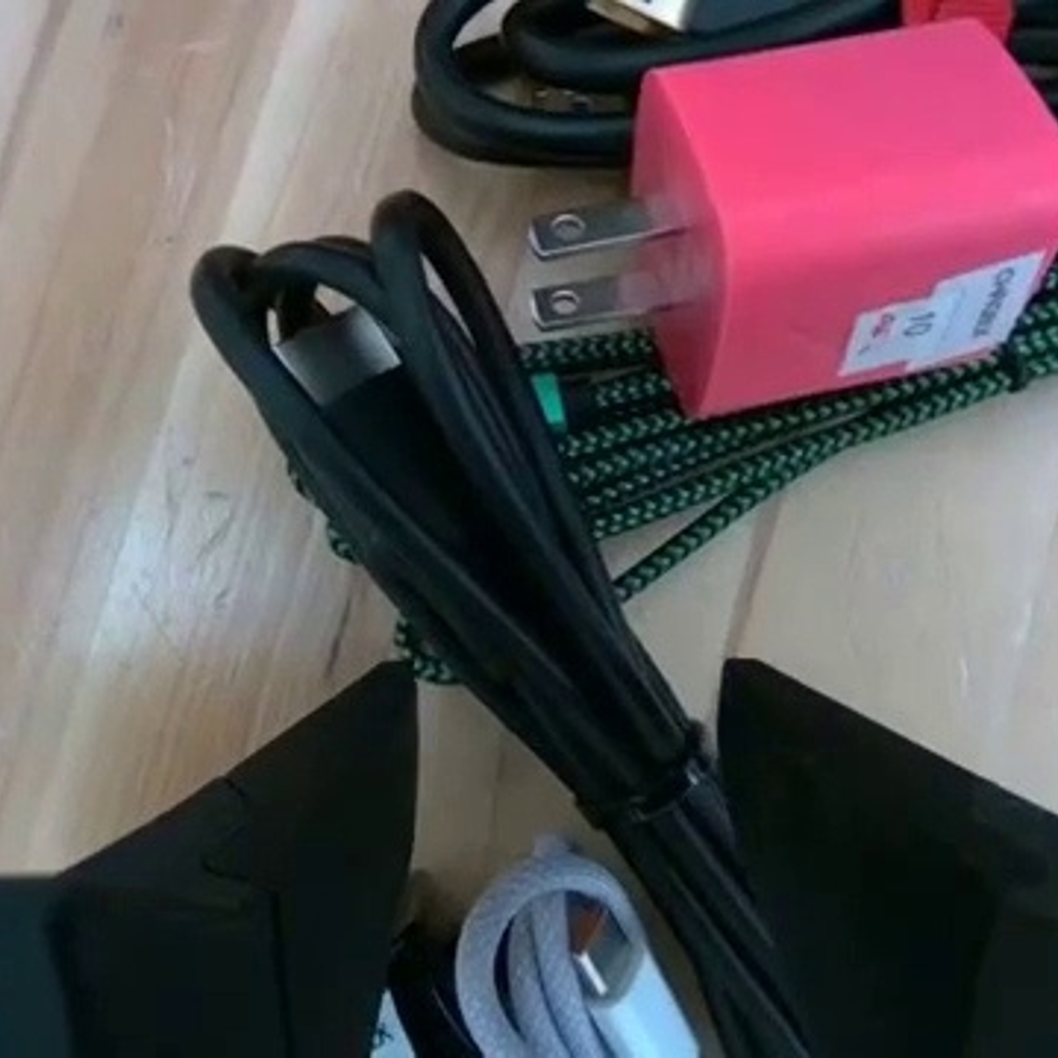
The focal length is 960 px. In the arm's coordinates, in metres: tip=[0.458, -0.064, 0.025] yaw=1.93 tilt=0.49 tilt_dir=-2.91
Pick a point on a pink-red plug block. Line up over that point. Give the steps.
Pink-red plug block: at (853, 207)
Where the gripper would land: (569, 703)
Gap right in the image ≈ 0.025 m
Gap up in the image ≈ 0.050 m
Image right, in the arm's axes = (cos(yaw), sin(yaw)) = (cos(1.93), sin(1.93)) = (-0.352, 0.936)
Image up, in the arm's axes = (-sin(yaw), cos(yaw)) = (-0.936, -0.352)
Move = gap right × image right + gap up × image up = 0.025 × (-0.352, 0.936) + 0.050 × (-0.936, -0.352) = (-0.056, 0.006) m
New position = tip + move = (0.458, -0.064) + (-0.056, 0.006) = (0.402, -0.058) m
Distance to move = √((-0.056)² + 0.006²) = 0.056 m
Lined up already (within 0.02 m)? 0.056 ≥ 0.02, so no
